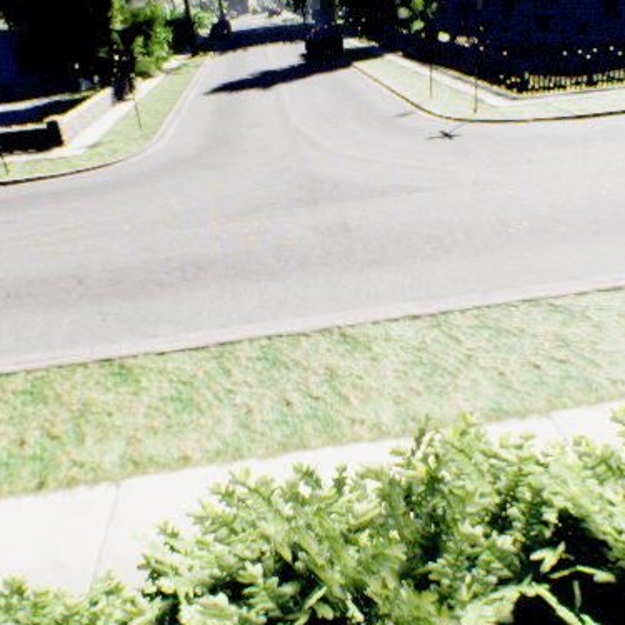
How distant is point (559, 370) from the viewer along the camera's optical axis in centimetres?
565

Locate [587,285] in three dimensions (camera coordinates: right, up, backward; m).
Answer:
(3.64, 0.38, -7.00)

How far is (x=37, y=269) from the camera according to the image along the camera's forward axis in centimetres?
929

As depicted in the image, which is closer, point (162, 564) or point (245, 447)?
point (162, 564)

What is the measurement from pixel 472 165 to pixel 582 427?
27.2 ft

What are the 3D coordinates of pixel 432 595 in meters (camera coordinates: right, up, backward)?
(0.53, -1.23, -2.46)

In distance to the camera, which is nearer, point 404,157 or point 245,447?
point 245,447

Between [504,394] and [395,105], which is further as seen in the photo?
[395,105]

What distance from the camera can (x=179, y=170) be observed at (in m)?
13.7

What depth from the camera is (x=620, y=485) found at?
10.5 ft

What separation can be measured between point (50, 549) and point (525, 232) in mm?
7772

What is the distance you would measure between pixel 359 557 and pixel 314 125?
51.3ft

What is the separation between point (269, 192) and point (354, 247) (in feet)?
11.7

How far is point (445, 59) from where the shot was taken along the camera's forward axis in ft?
78.9

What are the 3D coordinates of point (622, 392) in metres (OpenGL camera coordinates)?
(3.05, -0.77, -5.30)

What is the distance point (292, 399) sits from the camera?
5.69 metres

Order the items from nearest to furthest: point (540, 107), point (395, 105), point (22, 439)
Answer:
1. point (22, 439)
2. point (540, 107)
3. point (395, 105)

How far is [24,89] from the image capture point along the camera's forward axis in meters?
29.2

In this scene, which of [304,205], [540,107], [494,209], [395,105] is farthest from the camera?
[395,105]

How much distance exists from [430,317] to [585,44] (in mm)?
24339

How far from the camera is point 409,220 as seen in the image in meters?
9.59

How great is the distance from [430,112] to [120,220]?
35.1 feet

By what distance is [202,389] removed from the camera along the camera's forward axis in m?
5.97
